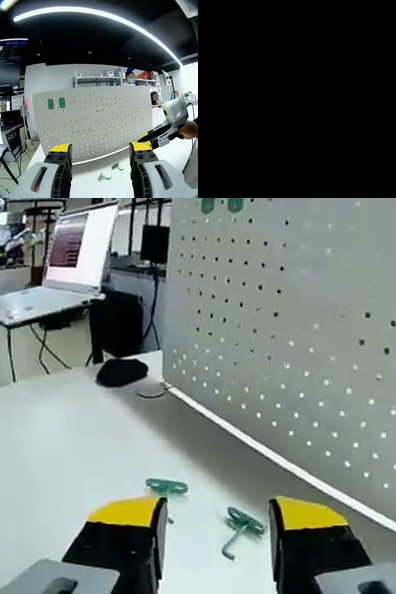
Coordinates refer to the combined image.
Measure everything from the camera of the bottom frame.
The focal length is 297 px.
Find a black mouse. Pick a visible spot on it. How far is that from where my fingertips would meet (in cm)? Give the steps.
Where the fingertips would meet: pixel (238, 480), depth ≈ 12.8 cm
Black mouse: pixel (124, 371), depth ≈ 53.9 cm
Ahead = object depth − fingertip depth = 53.9 − 12.8 = 41.1 cm
Right of the fingertips ≈ -17.8 cm
Down from the fingertips ≈ -3.1 cm
Total distance = √(ahead² + right² + down²) = √(41.1² + (-17.8)² + (-3.1)²) = 44.9 cm
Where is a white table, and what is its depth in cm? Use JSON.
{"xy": [42, 448], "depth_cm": 32.1}
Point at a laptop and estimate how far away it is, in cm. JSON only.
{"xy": [50, 282], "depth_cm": 79.1}
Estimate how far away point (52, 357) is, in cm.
251.2
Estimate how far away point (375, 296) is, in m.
0.232
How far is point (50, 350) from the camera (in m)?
2.557
